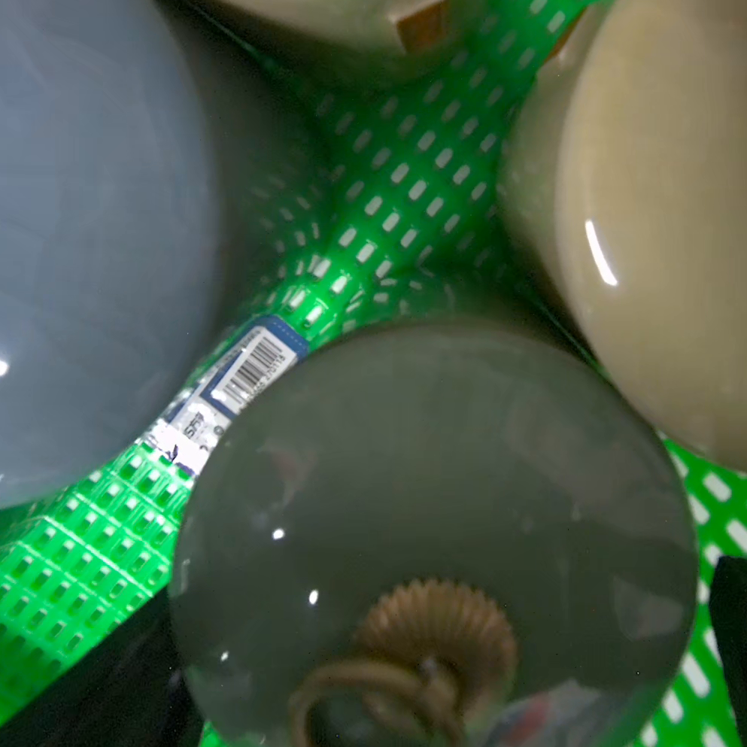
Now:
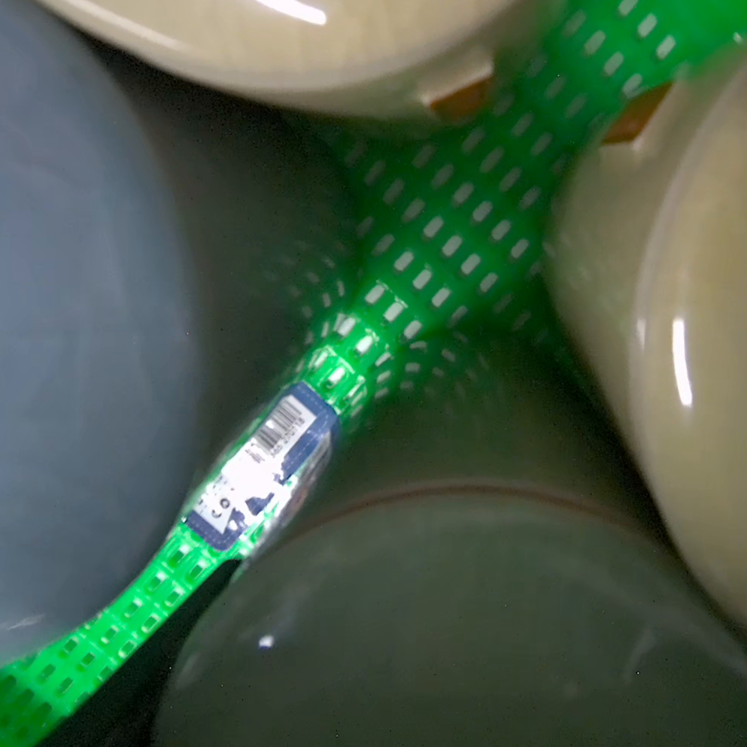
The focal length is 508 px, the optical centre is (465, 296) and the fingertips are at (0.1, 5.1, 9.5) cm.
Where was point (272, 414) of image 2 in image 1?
[254, 349]
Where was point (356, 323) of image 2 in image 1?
[331, 265]
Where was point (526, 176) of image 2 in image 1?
[482, 124]
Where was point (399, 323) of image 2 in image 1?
[371, 263]
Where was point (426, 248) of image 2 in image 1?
[393, 193]
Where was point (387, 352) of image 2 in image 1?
[361, 290]
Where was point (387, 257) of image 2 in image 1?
[359, 202]
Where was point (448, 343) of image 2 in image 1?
[416, 277]
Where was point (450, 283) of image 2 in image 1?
[417, 225]
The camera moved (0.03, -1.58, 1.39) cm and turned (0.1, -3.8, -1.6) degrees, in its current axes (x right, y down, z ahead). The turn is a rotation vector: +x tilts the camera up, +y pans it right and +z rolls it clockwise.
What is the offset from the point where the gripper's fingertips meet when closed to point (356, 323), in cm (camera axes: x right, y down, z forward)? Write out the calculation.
Same point in image 1: (331, 265)
Lens distortion: small
With the camera's turn undone = (331, 265) rotated by (-0.1, 3.8, 1.6) degrees = (367, 263)
Shift in y = 263 - 323 = -60 px
Pixels from centre = 263 - 296 = -33 px
Depth = (focal length · move down - pixels from centre · move ahead) / shift = (508 · (-1.58) - (-33) · 1.39) / (-60) = (-802.64 - (-45.87)) / (-60) = -756.77 / (-60) = 12.6 cm
Right of the camera = (x - centre x) · depth / focal length = (356 - 465) · 12.6 / 508 = -2.7 cm
Down from the camera = (y - centre y) · depth / focal length = (323 - 296) · 12.6 / 508 = 0.7 cm
Offset = (right, down, depth) - fingertips = (-2.7, 0.7, 12.6) - (0.1, 5.1, 9.5) = (-2.8, -4.4, 3.1) cm
Between the fingers? no
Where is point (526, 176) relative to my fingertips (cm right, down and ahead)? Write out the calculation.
Same point in image 1: (482, 124)
Lens distortion: small, but non-square pixels can throw off triangulation
Depth by eye ≈ 12.5 cm
Right of the camera ≈ 1.5 cm
Down from the camera ≈ -2.8 cm
Offset = (right, down, depth) - fingertips = (1.5, -2.8, 12.5) - (0.1, 5.1, 9.5) = (1.4, -7.9, 3.0) cm
Between the fingers? no
